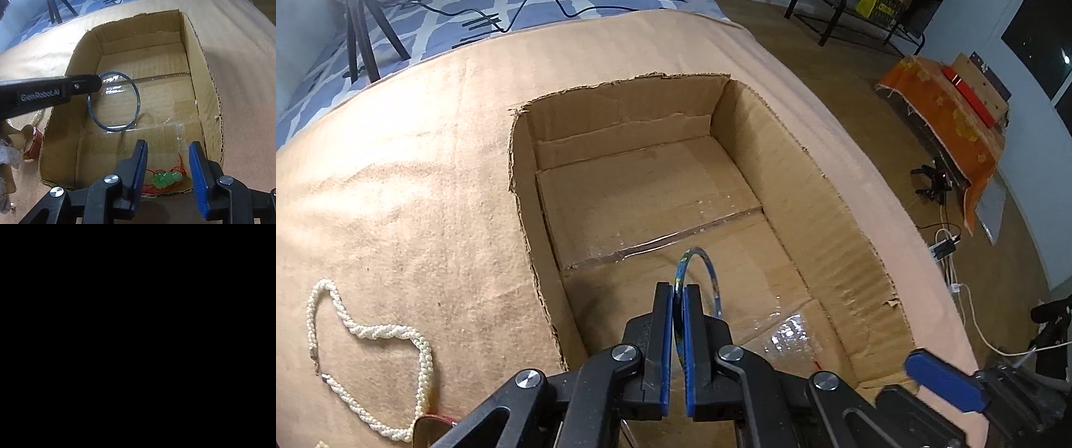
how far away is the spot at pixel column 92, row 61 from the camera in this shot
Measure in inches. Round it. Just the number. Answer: 12
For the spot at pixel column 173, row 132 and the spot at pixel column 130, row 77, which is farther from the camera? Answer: spot at pixel column 130, row 77
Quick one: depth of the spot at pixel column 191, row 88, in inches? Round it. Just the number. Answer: 9
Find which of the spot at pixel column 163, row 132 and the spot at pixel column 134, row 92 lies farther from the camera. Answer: spot at pixel column 134, row 92
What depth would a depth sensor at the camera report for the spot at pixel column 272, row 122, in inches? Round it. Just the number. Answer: 7
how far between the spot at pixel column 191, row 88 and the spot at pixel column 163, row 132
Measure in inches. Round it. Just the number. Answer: 3
